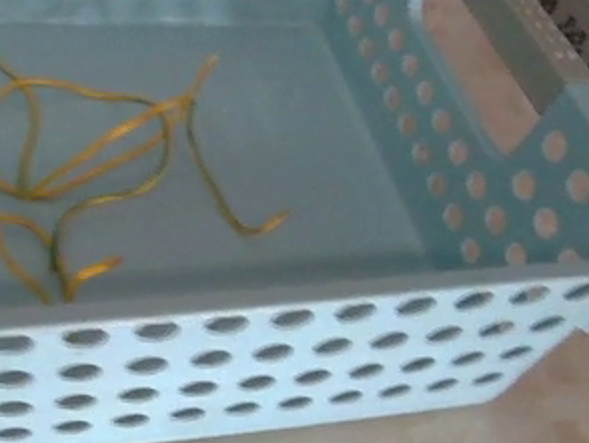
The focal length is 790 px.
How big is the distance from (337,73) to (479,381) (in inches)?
6.22

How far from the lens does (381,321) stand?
17.6cm

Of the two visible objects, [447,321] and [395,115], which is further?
[395,115]

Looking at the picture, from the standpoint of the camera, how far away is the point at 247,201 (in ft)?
0.924

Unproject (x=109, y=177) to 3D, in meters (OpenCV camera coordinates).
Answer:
(-0.065, -0.015, 0.271)

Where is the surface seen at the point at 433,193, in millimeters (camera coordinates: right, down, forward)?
(47, -9, 286)

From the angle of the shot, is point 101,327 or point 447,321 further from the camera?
point 447,321

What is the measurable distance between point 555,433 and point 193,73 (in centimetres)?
18.6

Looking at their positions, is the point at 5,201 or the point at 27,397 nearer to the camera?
the point at 27,397

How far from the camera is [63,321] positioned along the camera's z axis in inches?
5.45

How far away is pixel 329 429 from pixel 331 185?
0.098 meters

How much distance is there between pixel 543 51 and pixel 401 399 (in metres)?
0.107

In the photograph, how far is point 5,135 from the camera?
0.271 metres

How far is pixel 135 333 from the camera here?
15.3cm

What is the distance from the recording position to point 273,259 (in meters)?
0.267

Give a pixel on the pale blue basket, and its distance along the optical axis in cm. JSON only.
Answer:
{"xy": [129, 383], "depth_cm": 17.2}

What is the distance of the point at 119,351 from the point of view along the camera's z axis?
15.8 centimetres

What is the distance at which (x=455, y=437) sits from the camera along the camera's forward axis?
0.245 metres
